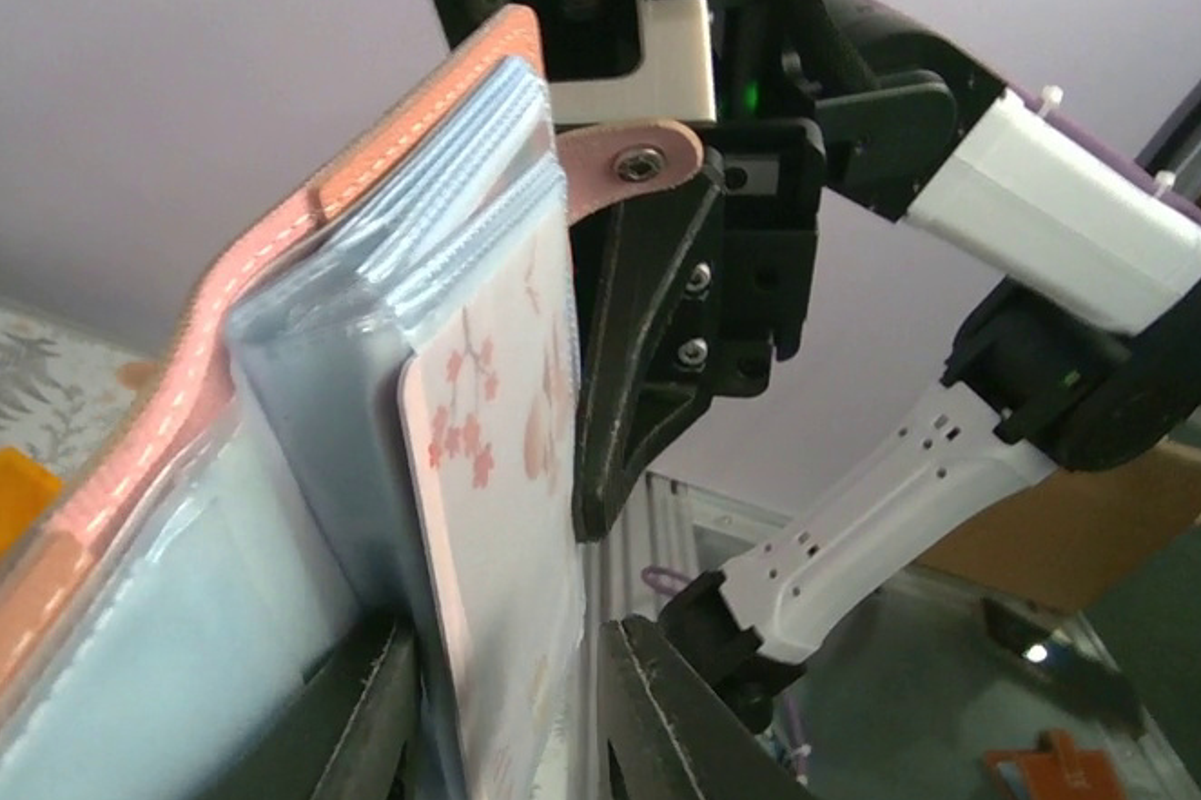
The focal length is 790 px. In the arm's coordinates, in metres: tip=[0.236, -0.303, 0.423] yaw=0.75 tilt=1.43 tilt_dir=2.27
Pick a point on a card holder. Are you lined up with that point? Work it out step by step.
Card holder: at (269, 258)
Spot straight below the gripper: (496, 687)
Offset right in the picture ≈ -0.037 m
Offset up in the picture ≈ 0.006 m
Picture right, in the arm's axes = (cos(yaw), sin(yaw)) = (cos(0.75), sin(0.75)) = (0.732, 0.682)
Picture up, in the arm's axes = (-sin(yaw), cos(yaw)) = (-0.682, 0.732)
Move = offset right × picture right + offset up × picture up = -0.037 × (0.732, 0.682) + 0.006 × (-0.682, 0.732) = (-0.031, -0.021) m
Goal = tip + move = (0.236, -0.303) + (-0.031, -0.021) = (0.205, -0.324) m
Distance to move = √((-0.031)² + (-0.021)²) = 0.037 m
Lined up (within 0.02 m)? 0.037 ≥ 0.02, so no
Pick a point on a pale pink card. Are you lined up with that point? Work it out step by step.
Pale pink card: at (494, 487)
Spot straight below the gripper: (496, 687)
Offset right in the picture ≈ -0.007 m
Offset up in the picture ≈ 0.012 m
Picture right, in the arm's axes = (cos(yaw), sin(yaw)) = (cos(0.75), sin(0.75)) = (0.732, 0.682)
Picture up, in the arm's axes = (-sin(yaw), cos(yaw)) = (-0.682, 0.732)
Move = offset right × picture right + offset up × picture up = -0.007 × (0.732, 0.682) + 0.012 × (-0.682, 0.732) = (-0.013, 0.004) m
Goal = tip + move = (0.236, -0.303) + (-0.013, 0.004) = (0.223, -0.299) m
Distance to move = √((-0.013)² + 0.004²) = 0.014 m
Lined up (within 0.02 m)? 0.014 < 0.02, so yes
